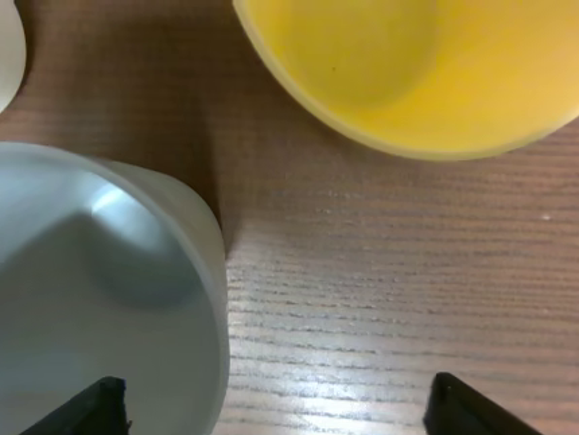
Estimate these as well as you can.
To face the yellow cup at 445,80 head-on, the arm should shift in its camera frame up.
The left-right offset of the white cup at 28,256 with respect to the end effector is 74 millimetres to the left.
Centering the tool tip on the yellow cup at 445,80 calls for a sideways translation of 55 millimetres to the right.
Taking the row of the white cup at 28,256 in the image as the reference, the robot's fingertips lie below it.
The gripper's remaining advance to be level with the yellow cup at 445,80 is 70 millimetres.
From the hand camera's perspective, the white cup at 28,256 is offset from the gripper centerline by 9 millimetres up.
